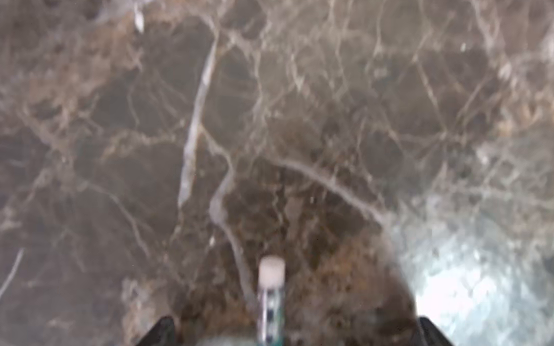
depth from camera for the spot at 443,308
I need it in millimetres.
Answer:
It's about 98 millimetres away.
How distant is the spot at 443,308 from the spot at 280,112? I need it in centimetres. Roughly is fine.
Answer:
About 7 centimetres, straight-line.
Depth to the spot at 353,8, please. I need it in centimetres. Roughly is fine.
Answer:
Looks like 9 centimetres.
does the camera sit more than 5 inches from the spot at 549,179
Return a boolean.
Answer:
false
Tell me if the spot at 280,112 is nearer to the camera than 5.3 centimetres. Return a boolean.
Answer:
false
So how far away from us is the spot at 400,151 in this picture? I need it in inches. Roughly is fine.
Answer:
I'd estimate 4 inches.
